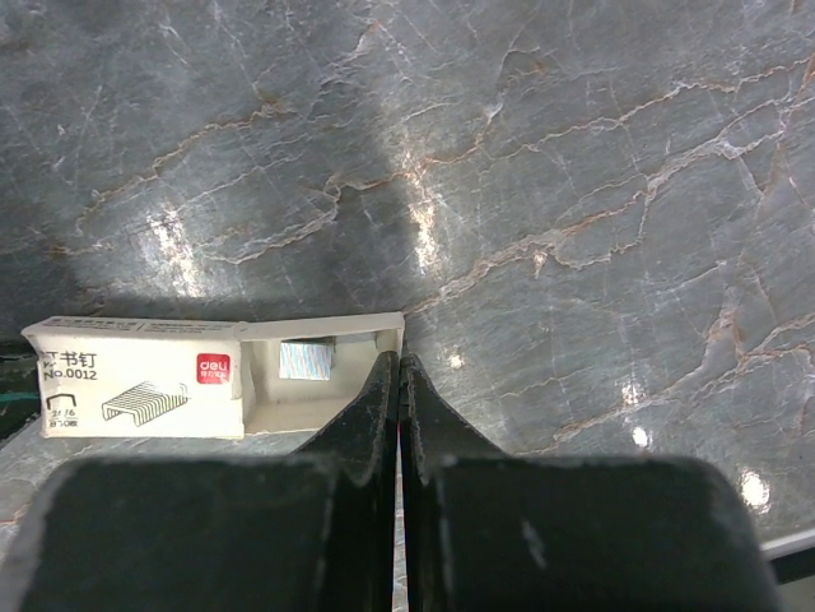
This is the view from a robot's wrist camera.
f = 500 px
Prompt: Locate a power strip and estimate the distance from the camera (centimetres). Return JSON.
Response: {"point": null, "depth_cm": null}

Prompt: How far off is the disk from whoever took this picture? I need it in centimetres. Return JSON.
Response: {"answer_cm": null}

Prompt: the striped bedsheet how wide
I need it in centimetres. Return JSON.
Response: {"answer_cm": null}

